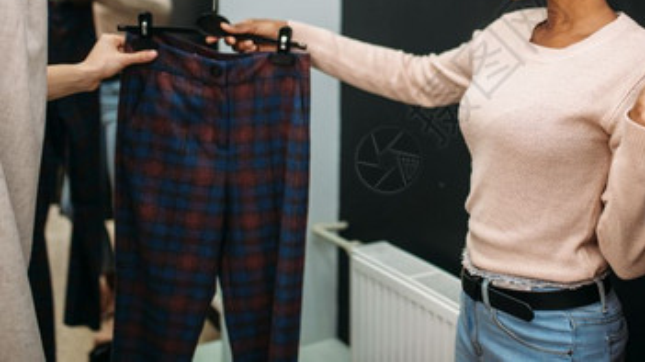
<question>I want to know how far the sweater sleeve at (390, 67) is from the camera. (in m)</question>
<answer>1.72 meters.</answer>
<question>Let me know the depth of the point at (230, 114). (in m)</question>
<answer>1.75 meters.</answer>
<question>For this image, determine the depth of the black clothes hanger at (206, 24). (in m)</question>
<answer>1.75 meters.</answer>
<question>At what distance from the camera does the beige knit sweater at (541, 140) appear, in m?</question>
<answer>1.41 meters.</answer>
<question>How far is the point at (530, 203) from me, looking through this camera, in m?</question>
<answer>1.44 meters.</answer>
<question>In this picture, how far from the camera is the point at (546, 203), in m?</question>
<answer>1.43 meters.</answer>
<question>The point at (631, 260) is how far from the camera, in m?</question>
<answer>1.38 meters.</answer>
